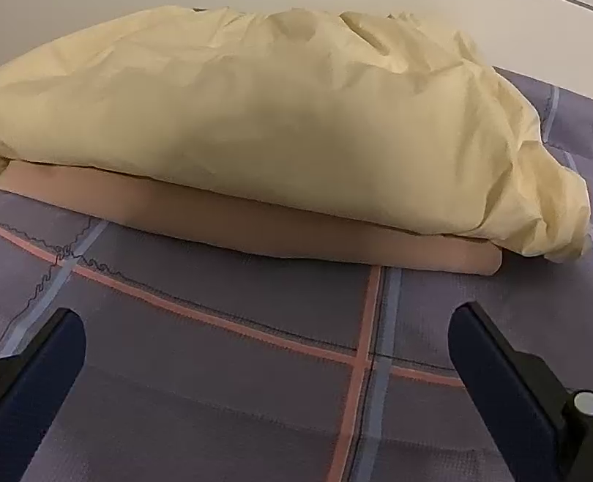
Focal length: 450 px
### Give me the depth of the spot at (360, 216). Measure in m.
0.229 m

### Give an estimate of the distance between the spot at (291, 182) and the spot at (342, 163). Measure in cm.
2.8 cm

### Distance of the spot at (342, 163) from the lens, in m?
0.227 m

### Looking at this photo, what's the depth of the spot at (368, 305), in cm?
22.4 cm

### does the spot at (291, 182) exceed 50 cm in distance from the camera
Nope

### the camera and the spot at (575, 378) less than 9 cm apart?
Nope

